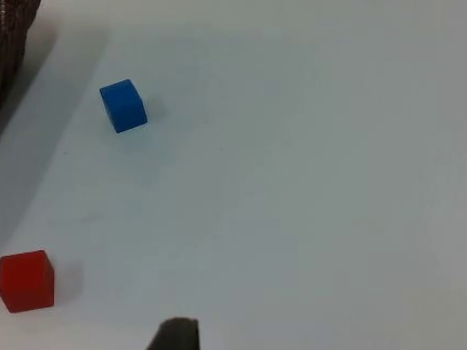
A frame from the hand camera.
Prompt: What width must the gripper clear to close on the small blue block at x=122, y=105?
[A] 14.6 centimetres
[B] 32.0 centimetres
[C] 6.7 centimetres
[D] 3.1 centimetres
Response: D

Prompt: From this vantage point, how far off is the red block at x=26, y=281?
[A] 42.5 centimetres
[B] 75.0 centimetres
Response: A

Prompt: What's the distance from my viewpoint to the small blue block at x=122, y=105?
[A] 29.5 centimetres
[B] 53.5 centimetres
[C] 9.0 centimetres
[D] 16.3 centimetres
Response: B

